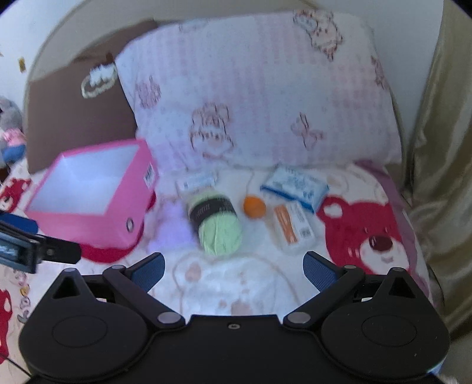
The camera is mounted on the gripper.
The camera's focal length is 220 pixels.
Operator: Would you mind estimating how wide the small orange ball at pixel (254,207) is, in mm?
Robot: It's about 43 mm across.
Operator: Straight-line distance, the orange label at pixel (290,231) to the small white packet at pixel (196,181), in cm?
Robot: It's about 22.2 cm.
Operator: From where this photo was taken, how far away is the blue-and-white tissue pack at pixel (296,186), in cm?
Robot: Roughly 42.1 cm from the viewpoint.
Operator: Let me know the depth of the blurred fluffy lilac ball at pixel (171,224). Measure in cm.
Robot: Roughly 41.4 cm.
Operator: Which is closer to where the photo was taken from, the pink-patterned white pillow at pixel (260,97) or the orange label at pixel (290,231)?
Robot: The orange label is closer.
